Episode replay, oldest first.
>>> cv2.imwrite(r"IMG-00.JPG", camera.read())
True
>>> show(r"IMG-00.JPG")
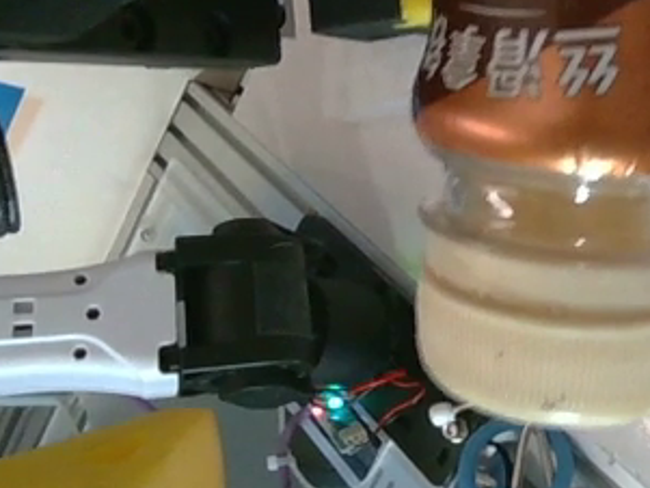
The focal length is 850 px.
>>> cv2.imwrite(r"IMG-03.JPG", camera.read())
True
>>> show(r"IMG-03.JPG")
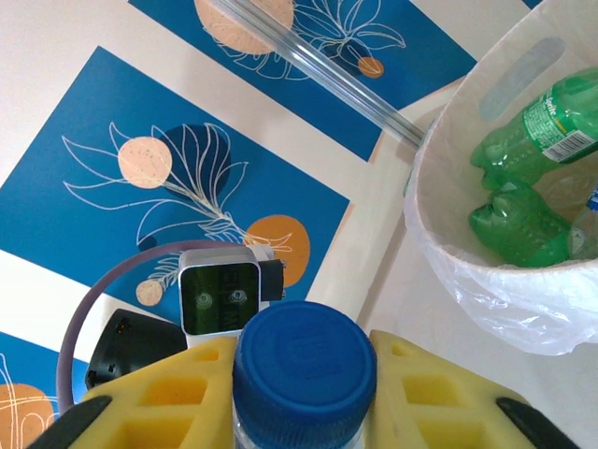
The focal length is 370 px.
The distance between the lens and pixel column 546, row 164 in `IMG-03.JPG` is 12 inches.
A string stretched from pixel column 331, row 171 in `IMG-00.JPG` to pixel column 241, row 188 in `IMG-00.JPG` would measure 4 inches.
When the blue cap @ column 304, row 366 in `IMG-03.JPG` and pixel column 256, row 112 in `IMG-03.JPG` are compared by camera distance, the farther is pixel column 256, row 112 in `IMG-03.JPG`.
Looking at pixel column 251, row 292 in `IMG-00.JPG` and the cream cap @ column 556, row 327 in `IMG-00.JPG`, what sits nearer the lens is the cream cap @ column 556, row 327 in `IMG-00.JPG`.
